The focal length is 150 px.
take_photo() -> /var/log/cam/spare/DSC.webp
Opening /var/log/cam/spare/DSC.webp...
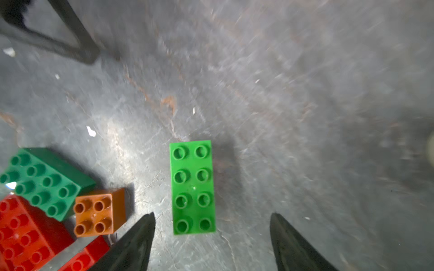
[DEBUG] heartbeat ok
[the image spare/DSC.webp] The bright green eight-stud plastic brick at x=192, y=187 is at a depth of 115 millimetres.
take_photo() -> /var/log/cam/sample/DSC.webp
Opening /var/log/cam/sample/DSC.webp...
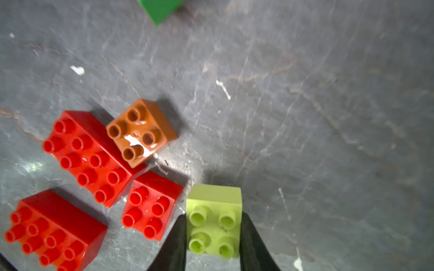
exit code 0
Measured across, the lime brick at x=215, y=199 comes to 29 millimetres.
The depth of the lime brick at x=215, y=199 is 85 millimetres.
